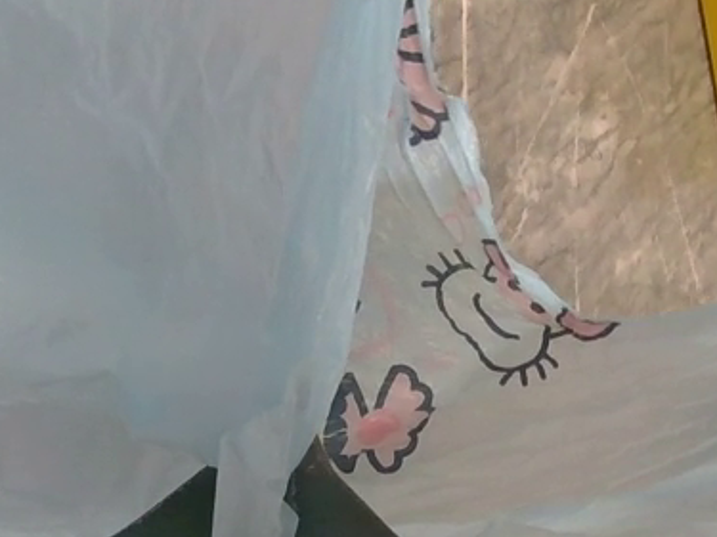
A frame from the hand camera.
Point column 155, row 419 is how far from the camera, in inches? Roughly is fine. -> 11 in.
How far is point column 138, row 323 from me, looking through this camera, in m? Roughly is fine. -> 0.26 m.
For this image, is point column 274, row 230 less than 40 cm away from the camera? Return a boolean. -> True
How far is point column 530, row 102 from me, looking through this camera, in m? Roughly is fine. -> 0.37 m.
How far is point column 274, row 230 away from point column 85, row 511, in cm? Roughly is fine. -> 13 cm.
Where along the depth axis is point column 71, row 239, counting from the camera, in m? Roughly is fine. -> 0.26 m.
